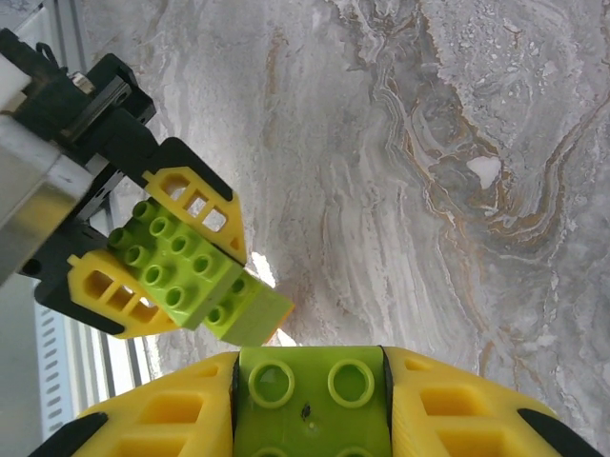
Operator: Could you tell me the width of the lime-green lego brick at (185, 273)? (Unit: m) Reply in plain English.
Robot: A grasp on the lime-green lego brick at (185, 273) requires a jaw opening of about 0.031 m.
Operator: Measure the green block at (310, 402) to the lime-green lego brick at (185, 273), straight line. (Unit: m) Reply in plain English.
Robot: The lime-green lego brick at (185, 273) lies at a distance from the green block at (310, 402) of about 0.091 m.
